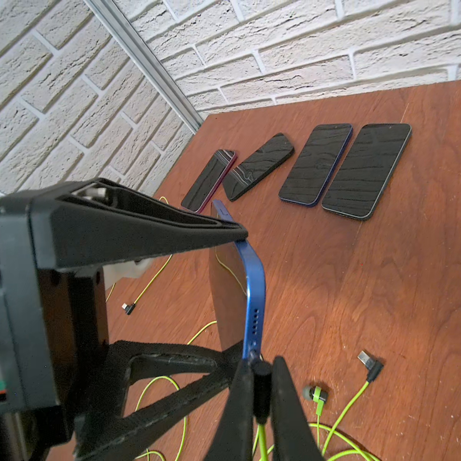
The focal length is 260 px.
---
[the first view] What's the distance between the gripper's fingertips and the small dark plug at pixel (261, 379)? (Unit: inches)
~0.7 inches
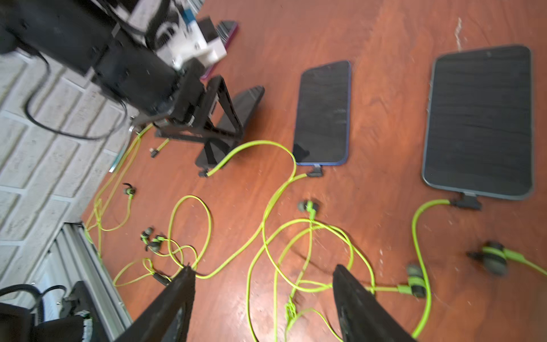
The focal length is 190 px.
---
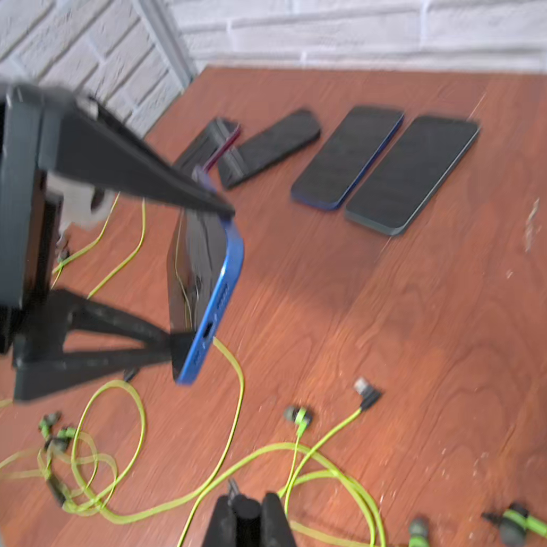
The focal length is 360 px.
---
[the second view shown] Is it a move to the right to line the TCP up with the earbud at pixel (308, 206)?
Yes
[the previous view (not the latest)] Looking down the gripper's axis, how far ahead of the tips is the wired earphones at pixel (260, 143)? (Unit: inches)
~8.5 inches
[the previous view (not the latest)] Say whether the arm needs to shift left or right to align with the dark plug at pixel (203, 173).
Left
